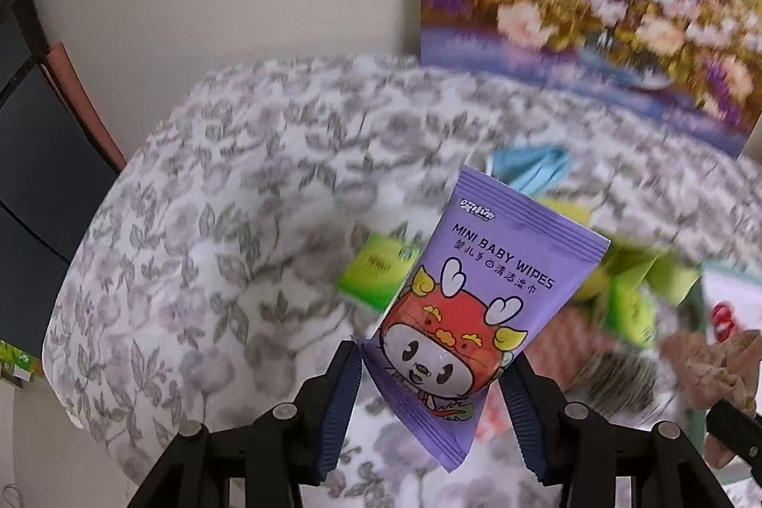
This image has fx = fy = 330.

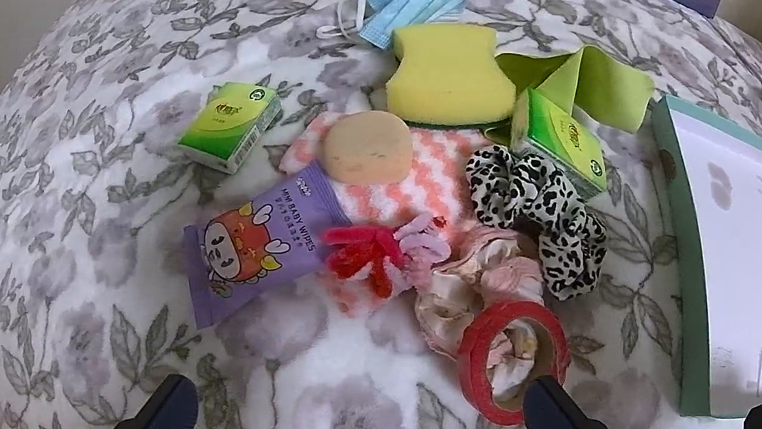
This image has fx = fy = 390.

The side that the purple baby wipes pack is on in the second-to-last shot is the right.
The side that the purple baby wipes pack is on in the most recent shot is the left.
